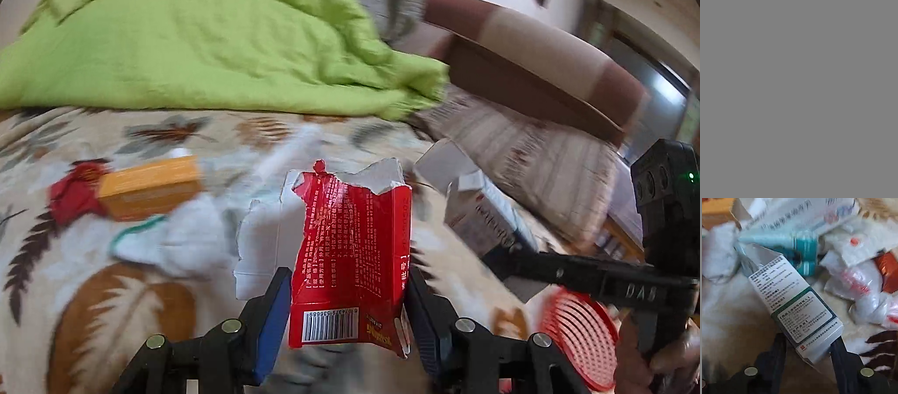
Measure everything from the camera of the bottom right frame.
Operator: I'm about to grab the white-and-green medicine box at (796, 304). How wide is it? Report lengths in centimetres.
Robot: about 3.3 centimetres
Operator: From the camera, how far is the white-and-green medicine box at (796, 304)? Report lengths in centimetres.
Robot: about 11.9 centimetres
